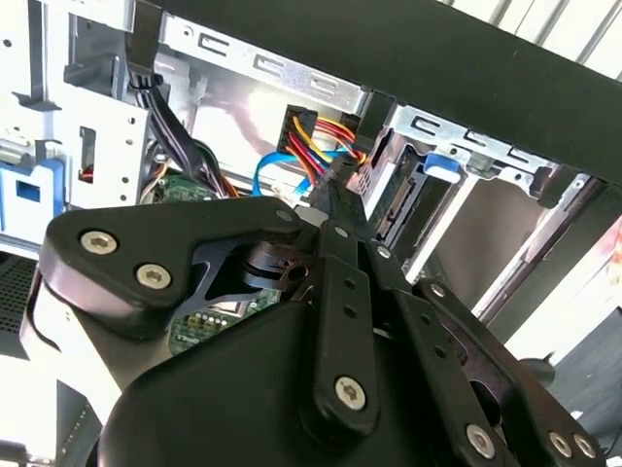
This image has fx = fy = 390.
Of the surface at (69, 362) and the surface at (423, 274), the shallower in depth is the surface at (69, 362).
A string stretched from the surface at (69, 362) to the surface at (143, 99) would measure fifteen centimetres.
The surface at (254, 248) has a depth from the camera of eleven centimetres.
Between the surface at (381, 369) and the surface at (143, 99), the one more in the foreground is the surface at (381, 369).
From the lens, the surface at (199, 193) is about thirty-five centimetres away.
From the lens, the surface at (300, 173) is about thirty-two centimetres away.
